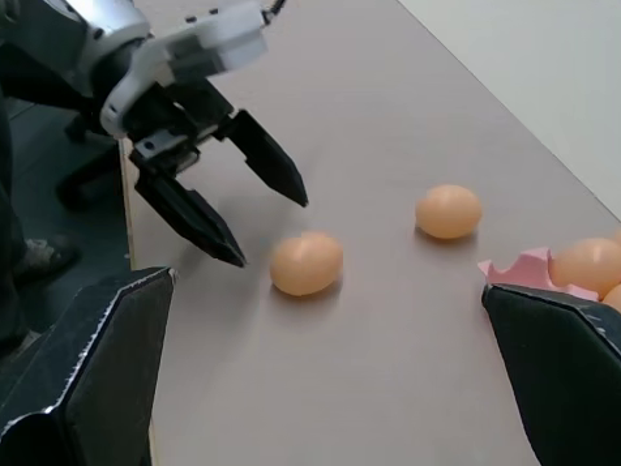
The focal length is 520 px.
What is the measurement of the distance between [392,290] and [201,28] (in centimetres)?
19.4

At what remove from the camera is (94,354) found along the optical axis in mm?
62

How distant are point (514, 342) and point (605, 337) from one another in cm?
2.5

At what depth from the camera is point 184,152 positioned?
303mm

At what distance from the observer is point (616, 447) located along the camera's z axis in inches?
2.60

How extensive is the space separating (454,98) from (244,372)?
388 millimetres

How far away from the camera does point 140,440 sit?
0.077m

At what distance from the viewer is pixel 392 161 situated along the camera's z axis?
44.2cm

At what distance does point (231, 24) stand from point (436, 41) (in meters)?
0.450

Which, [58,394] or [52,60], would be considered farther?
[52,60]

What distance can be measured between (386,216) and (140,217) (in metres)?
0.180

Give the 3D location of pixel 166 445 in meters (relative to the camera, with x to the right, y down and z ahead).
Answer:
(-0.072, 0.106, 0.246)

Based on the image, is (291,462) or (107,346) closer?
(107,346)

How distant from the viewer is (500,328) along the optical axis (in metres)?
0.099

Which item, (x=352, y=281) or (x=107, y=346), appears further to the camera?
(x=352, y=281)

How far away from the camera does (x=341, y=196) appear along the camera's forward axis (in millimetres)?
398

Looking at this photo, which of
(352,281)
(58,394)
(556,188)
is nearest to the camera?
(58,394)

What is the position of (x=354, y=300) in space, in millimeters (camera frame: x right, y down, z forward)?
(28, 43, 327)

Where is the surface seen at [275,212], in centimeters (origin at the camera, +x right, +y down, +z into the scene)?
(-2.6, -1.5, 37.6)

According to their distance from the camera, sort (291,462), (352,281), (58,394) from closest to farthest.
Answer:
(58,394)
(291,462)
(352,281)

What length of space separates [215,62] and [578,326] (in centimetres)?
23.8

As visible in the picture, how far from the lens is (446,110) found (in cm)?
52.1

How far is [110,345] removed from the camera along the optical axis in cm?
6.6
